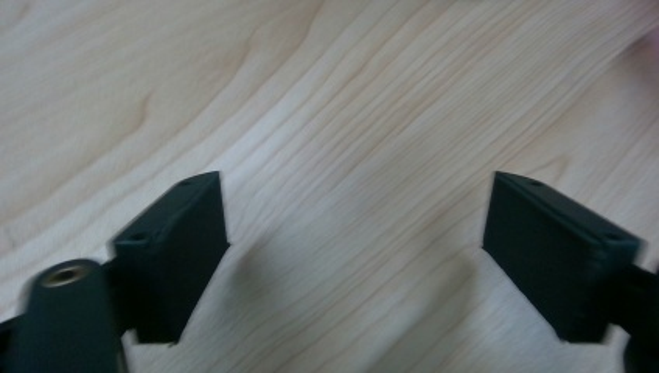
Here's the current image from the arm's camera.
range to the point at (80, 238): 11.5 cm
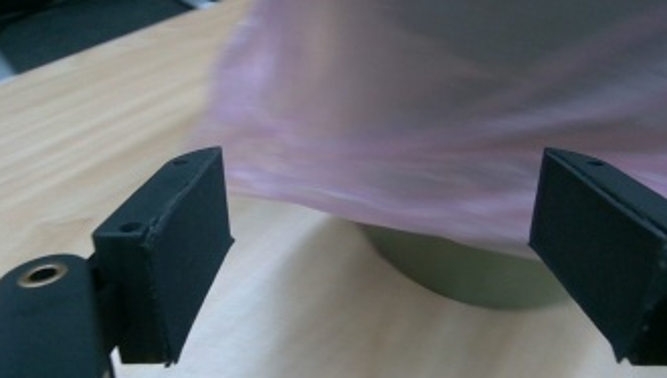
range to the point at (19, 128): 30.3 cm
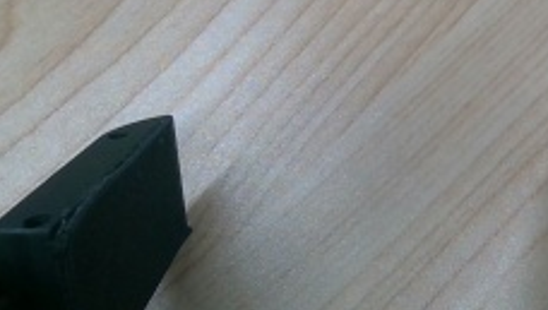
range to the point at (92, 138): 11.7 cm
